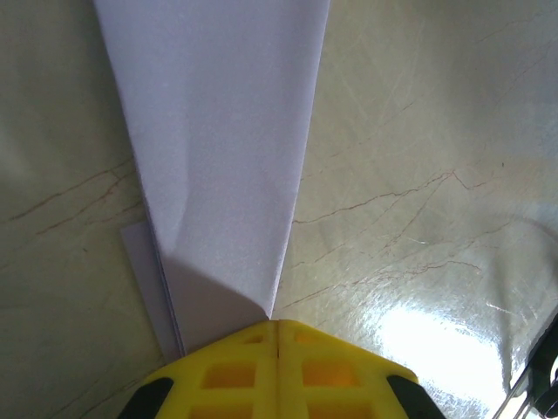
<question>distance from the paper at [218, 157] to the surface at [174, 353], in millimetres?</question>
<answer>about 46 mm</answer>
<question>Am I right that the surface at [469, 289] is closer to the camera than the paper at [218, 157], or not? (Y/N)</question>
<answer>N</answer>
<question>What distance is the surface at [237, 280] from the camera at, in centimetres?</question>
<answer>about 8.3 cm</answer>
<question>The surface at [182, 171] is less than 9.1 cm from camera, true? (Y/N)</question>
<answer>Y</answer>
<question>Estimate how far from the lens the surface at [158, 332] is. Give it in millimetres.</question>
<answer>about 75 mm</answer>
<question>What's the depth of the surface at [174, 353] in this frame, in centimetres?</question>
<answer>about 7.9 cm</answer>
